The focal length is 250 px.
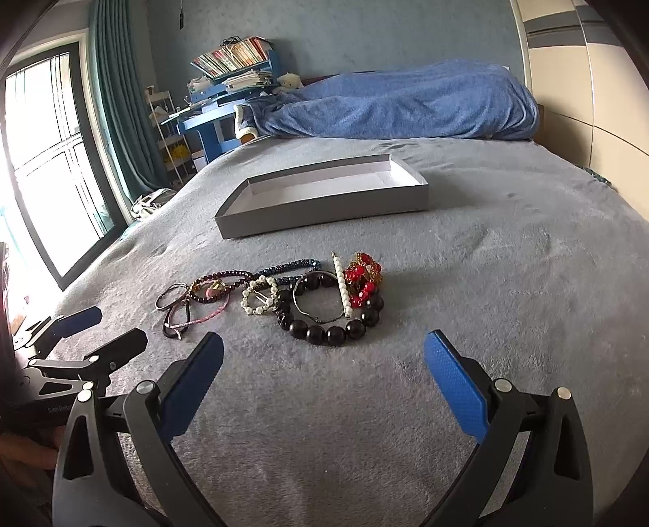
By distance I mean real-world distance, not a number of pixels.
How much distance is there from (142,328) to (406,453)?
0.866 feet

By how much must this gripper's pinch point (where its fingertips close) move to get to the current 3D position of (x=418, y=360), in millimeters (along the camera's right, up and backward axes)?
(63, -26, -18)

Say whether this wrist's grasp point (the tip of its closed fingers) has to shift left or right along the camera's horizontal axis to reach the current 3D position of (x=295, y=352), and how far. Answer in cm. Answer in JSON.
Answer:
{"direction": "left", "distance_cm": 2.0}

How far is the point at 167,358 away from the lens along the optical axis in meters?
0.176

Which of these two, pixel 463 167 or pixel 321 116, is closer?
pixel 463 167

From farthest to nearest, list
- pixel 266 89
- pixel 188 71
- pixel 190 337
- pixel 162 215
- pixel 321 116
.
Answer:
pixel 188 71 → pixel 266 89 → pixel 321 116 → pixel 162 215 → pixel 190 337

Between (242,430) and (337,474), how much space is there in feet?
0.204

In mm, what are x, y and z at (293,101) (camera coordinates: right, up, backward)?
(-152, 887, -1132)

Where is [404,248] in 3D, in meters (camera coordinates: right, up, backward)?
(0.088, 0.018, -0.254)

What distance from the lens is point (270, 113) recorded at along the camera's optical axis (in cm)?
101.9

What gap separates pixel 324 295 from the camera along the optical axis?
217 millimetres

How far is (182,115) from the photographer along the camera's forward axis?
1.328 meters

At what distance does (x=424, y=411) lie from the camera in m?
0.117

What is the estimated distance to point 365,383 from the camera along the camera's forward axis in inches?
5.57

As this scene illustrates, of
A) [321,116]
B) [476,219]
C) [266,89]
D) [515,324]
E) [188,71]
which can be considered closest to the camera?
[515,324]

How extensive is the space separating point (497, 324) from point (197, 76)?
2457 millimetres

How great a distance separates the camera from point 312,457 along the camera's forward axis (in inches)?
4.16

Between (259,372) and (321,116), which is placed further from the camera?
(321,116)

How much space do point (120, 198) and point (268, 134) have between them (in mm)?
1519

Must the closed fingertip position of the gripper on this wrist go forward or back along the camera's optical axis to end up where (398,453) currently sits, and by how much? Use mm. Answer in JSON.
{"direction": "back", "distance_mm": 28}

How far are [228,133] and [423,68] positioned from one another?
166.9cm

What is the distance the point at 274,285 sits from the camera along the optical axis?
21.9cm

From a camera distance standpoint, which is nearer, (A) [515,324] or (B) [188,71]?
(A) [515,324]

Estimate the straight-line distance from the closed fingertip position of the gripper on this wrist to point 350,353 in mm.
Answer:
46

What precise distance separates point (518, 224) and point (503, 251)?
0.272 feet

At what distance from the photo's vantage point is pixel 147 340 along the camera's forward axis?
0.140m

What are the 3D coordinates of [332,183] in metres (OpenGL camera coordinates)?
(0.020, 0.151, -0.443)
